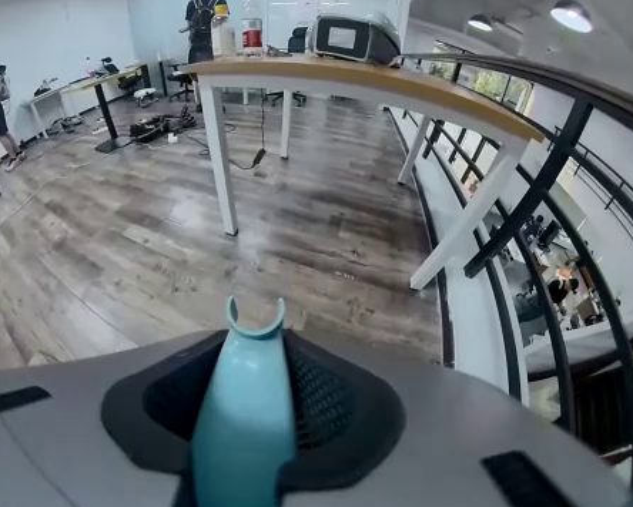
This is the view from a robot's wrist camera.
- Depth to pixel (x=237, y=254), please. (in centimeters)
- About 96.1 centimeters.
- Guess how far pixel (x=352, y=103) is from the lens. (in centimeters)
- About 320.1 centimeters.
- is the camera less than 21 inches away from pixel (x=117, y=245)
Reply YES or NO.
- NO.
